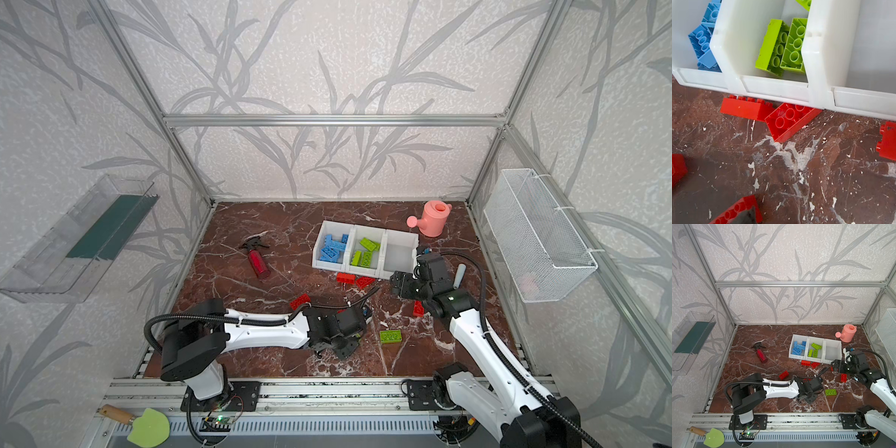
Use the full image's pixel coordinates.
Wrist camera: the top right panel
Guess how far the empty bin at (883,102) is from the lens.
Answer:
About 0.179 metres
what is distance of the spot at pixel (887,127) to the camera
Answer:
About 0.183 metres
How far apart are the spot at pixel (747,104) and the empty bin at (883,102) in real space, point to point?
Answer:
About 0.169 metres
